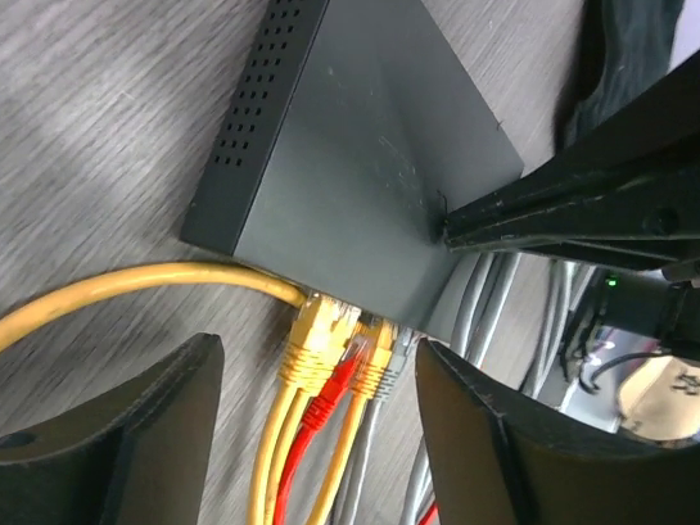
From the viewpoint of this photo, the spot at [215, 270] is 150 mm away.
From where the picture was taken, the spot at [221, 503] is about 181 mm away.
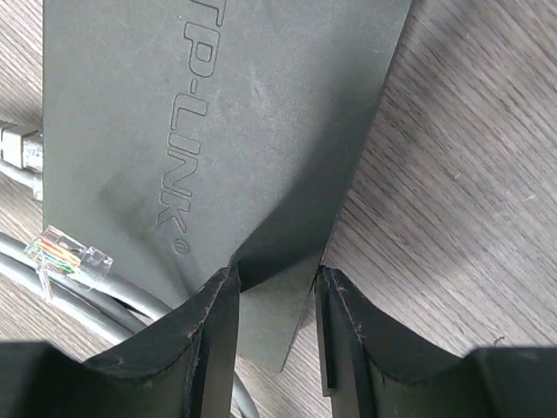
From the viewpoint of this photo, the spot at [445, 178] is 144 mm away.
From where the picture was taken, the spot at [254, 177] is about 135 mm away.
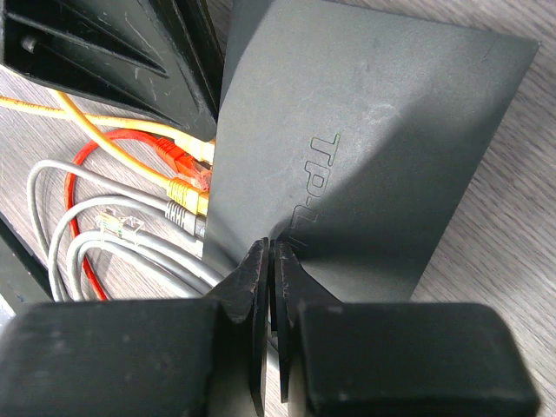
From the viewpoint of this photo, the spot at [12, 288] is 396 mm away.
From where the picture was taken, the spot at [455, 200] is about 107 mm away.
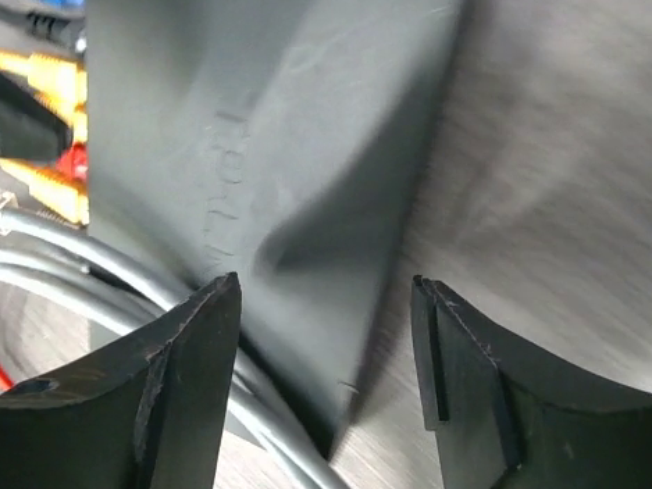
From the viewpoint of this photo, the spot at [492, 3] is 130 mm away.
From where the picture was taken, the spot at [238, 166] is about 152 mm away.
